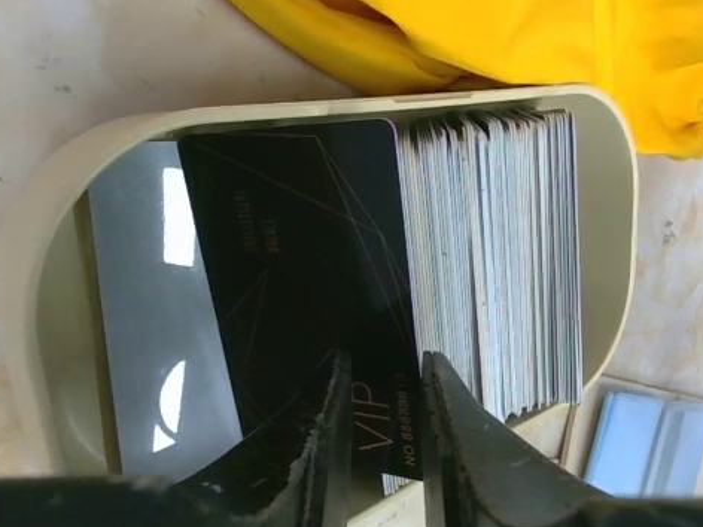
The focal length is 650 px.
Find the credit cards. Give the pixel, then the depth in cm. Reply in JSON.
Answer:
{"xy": [489, 255], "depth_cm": 15.8}

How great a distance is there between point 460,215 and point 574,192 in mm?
44

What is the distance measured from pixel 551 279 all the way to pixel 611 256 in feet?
0.196

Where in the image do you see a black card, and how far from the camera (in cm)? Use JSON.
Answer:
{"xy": [294, 255], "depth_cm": 14.6}

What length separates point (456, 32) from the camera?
0.146 m

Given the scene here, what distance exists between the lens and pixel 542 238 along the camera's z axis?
17.0 cm

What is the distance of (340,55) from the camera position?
0.166m

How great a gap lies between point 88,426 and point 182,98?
83 mm

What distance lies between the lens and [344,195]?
0.441 ft

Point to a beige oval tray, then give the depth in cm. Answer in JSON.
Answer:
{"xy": [27, 270], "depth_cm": 10.6}

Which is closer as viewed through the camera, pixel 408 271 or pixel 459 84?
pixel 408 271

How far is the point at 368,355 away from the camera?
140mm

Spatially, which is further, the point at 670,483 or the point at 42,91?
the point at 670,483

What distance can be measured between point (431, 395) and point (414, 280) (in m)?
0.026

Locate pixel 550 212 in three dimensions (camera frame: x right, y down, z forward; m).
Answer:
(0.053, -0.014, 0.170)

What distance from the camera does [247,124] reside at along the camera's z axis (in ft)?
0.432

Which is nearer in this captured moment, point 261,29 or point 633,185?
point 261,29

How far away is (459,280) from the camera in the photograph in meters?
0.152

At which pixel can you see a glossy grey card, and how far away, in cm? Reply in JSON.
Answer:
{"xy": [139, 299], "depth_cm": 16.1}

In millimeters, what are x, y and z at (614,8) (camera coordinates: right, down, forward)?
(85, -83, 206)

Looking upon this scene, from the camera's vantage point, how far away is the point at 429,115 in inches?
6.19
